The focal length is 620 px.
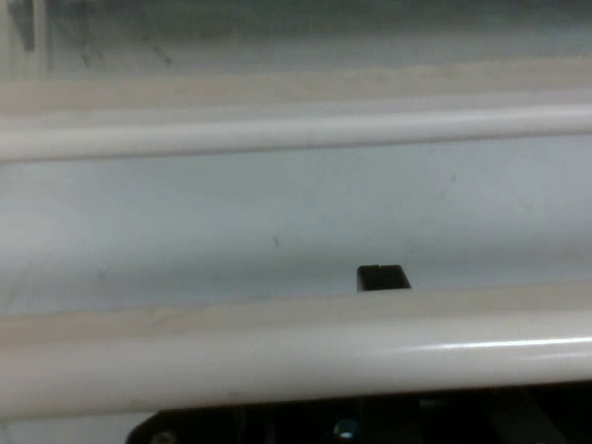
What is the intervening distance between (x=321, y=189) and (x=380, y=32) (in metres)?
0.113

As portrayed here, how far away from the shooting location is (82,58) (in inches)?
13.79

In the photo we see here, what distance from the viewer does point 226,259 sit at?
0.953 ft

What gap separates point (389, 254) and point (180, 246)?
9.9cm

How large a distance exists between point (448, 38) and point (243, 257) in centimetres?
17.9

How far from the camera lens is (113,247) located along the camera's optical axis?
0.962 feet

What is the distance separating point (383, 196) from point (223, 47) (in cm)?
13.1

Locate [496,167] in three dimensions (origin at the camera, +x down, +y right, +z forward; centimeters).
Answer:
(-2.7, 9.9, 31.1)

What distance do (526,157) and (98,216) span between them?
0.697 ft

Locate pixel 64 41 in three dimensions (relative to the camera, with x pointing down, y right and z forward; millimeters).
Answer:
(-101, -130, 351)

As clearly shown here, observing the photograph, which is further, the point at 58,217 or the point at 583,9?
the point at 583,9

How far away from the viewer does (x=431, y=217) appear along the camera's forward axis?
0.986ft

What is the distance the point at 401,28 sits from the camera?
361mm

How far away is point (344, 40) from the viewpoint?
1.173ft

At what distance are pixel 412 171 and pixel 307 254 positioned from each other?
69 mm

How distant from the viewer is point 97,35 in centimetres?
35.3

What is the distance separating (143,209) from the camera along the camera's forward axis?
0.993ft

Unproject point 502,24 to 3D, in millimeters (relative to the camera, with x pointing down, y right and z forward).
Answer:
(-114, 118, 363)

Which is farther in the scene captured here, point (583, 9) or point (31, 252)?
point (583, 9)

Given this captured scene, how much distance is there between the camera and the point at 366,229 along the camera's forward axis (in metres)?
0.298

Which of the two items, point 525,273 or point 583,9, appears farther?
point 583,9
